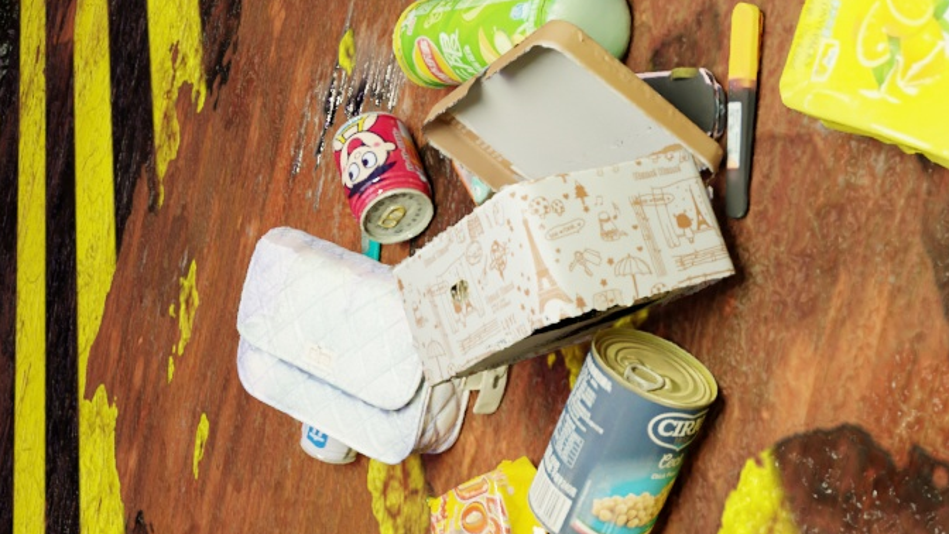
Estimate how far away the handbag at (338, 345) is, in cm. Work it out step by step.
Opposite edges: (240, 304), (468, 398)
Physical size across the line of sight ≈ 18.6 cm
Apparent size = √((468 − 240)² + (398 − 304)²) = 247 px
Focal length ≈ 1300 px
Depth = focal length × physical size ÷ apparent size = 1300 × 18.6 ÷ 247 = 97.9 cm
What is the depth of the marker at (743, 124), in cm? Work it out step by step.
Opposite edges: (747, 2), (734, 218)
Physical size across the line of sight ≈ 12.4 cm
Apparent size = √((747 − 734)² + (218 − 2)²) = 216 px
Depth = focal length × physical size ÷ apparent size = 1300 × 12.4 ÷ 216 = 74.6 cm
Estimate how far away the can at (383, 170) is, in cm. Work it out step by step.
Opposite edges: (360, 114), (407, 241)
Physical size across the line of sight ≈ 11.0 cm
Apparent size = √((407 − 360)² + (241 − 114)²) = 135 px
Depth = focal length × physical size ÷ apparent size = 1300 × 11.0 ÷ 135 = 105.9 cm
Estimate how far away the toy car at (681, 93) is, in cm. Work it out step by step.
Opposite edges: (642, 72), (721, 138)
Physical size across the line of sight ≈ 6.3 cm
Apparent size = √((721 − 642)² + (138 − 72)²) = 103 px
Depth = focal length × physical size ÷ apparent size = 1300 × 6.3 ÷ 103 = 79.5 cm
